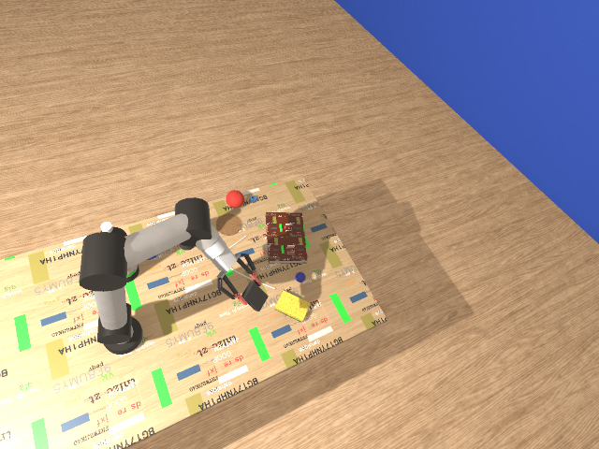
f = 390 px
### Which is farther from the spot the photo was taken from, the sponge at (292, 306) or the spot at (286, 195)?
the spot at (286, 195)

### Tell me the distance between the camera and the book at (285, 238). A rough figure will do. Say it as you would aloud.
five feet

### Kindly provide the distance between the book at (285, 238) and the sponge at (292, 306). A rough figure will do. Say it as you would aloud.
one foot

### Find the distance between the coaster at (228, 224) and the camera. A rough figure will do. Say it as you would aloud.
five feet

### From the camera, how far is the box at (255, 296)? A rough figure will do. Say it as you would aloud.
four feet

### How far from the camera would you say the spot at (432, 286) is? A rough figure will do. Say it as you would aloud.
eight feet

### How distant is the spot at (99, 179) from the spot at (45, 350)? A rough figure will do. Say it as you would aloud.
five feet

